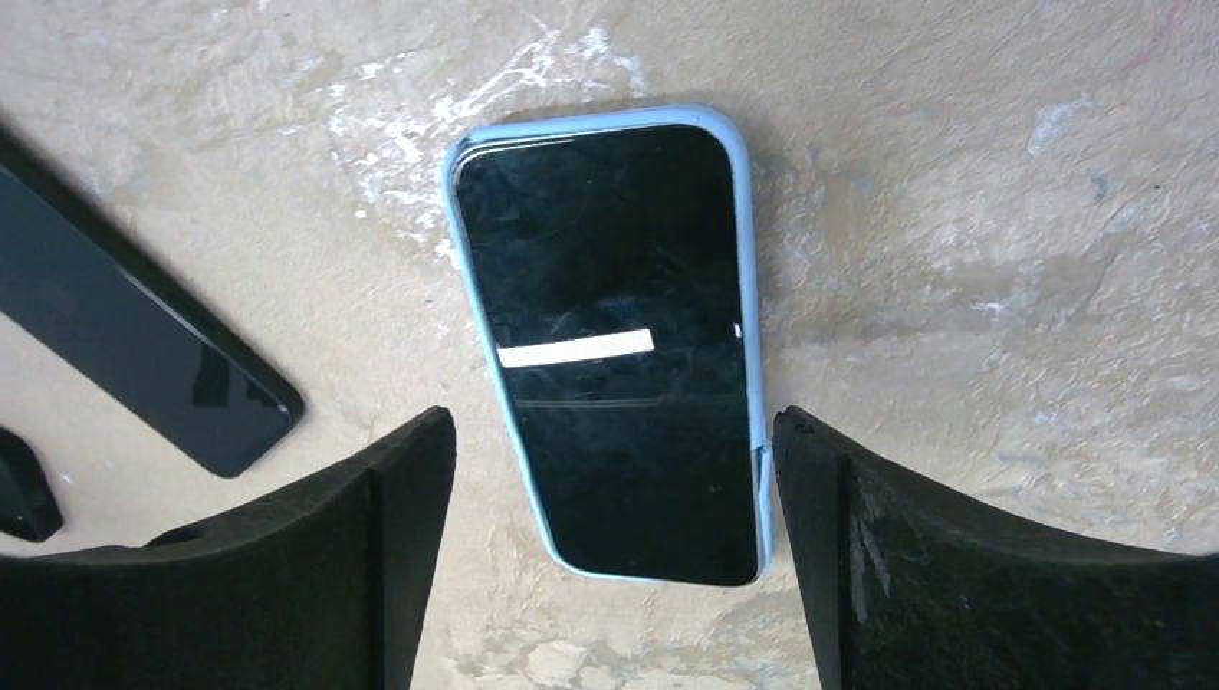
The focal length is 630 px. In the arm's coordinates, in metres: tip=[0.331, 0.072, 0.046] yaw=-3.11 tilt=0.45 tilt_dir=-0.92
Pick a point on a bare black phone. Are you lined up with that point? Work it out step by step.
Bare black phone: at (132, 345)
Spot straight below the gripper: (637, 372)
Gap right in the image: about -0.189 m
Gap up in the image: about -0.021 m (as if seen from straight overhead; perspective puts the point's pixel above the landing spot)
Image right, in the arm's axes = (cos(yaw), sin(yaw)) = (cos(-3.11), sin(-3.11)) = (-1.000, -0.032)
Image up, in the arm's axes = (-sin(yaw), cos(yaw)) = (0.032, -1.000)
Move = gap right * image right + gap up * image up = -0.189 * (-1.000, -0.032) + (-0.021) * (0.032, -1.000) = (0.188, 0.027) m
Goal = tip + move = (0.331, 0.072) + (0.188, 0.027) = (0.519, 0.099) m
Length of the move = sqrt(0.188^2 + 0.027^2) = 0.190 m
Lined up (within 0.02 m)? 0.190 >= 0.02, so no
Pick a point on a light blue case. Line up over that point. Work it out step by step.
Light blue case: at (746, 230)
Spot straight below the gripper: (637, 372)
Gap right in the image: about 0.024 m
Gap up in the image: about 0.041 m
Image right, in the arm's axes = (cos(yaw), sin(yaw)) = (cos(-3.11), sin(-3.11)) = (-1.000, -0.032)
Image up, in the arm's axes = (-sin(yaw), cos(yaw)) = (0.032, -1.000)
Move = gap right * image right + gap up * image up = 0.024 * (-1.000, -0.032) + 0.041 * (0.032, -1.000) = (-0.023, -0.042) m
Goal = tip + move = (0.331, 0.072) + (-0.023, -0.042) = (0.308, 0.030) m
Length of the move = sqrt((-0.023)^2 + (-0.042)^2) = 0.048 m
Lined up before the move (within 0.02 m)? 0.048 >= 0.02, so no
